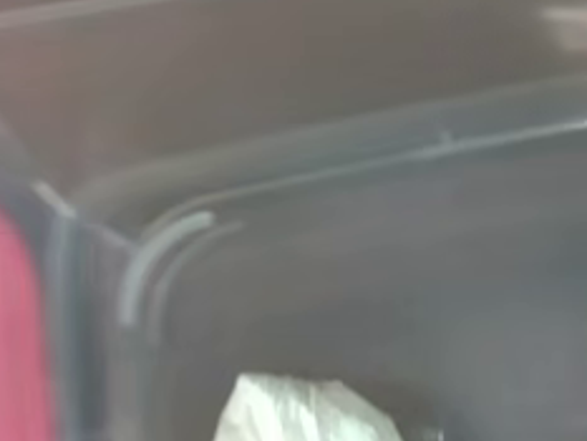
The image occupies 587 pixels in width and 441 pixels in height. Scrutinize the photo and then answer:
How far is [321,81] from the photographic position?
203 mm

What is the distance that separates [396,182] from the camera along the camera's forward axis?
240mm

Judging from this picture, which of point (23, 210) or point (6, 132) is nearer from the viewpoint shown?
point (6, 132)

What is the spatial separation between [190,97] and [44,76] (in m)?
0.034

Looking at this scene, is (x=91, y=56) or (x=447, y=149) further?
(x=447, y=149)

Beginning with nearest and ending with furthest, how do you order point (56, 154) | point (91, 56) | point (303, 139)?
point (91, 56)
point (56, 154)
point (303, 139)

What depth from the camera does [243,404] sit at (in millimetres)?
213

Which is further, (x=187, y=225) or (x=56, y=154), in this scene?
(x=187, y=225)

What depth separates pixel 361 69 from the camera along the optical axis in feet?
0.654

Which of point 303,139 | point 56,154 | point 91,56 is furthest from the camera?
point 303,139

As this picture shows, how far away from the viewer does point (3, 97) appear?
0.592 feet

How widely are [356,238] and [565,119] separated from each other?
0.239 feet

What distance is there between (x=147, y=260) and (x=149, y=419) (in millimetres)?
44

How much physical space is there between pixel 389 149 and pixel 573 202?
57 millimetres

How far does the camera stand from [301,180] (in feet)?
0.792

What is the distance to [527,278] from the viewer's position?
227mm

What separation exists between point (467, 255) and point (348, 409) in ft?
0.188

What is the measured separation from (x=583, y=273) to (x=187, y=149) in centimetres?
11.5

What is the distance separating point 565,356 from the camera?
0.717ft

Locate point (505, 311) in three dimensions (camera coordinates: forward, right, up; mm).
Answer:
(225, 60, -26)

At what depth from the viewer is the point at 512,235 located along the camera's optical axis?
232 millimetres

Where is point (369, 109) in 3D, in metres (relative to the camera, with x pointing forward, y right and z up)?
(0.223, 0.021, 0.030)

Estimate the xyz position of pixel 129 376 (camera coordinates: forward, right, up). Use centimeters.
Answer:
(22.7, -4.3, -4.2)
